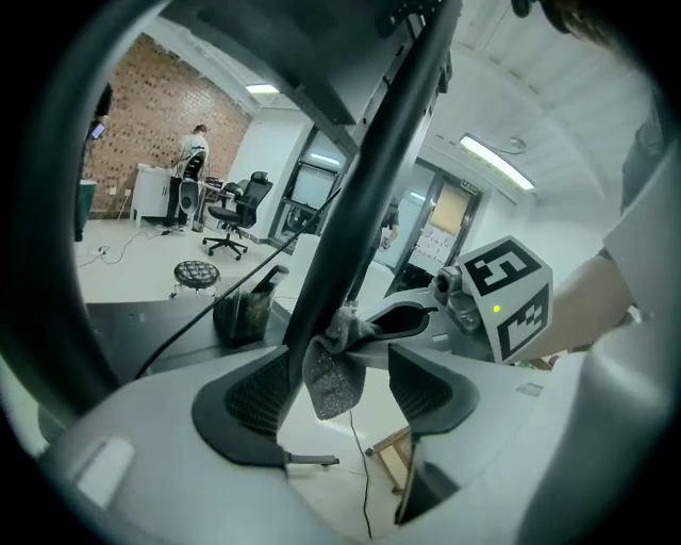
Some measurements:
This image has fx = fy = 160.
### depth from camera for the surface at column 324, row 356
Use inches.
5.3 in

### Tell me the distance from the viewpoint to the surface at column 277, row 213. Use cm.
315.2 cm

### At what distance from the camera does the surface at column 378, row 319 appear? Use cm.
16.2 cm

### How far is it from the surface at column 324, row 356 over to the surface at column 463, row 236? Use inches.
135.2 in

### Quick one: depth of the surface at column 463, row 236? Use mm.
2558 mm

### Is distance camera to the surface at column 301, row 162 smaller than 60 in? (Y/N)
N

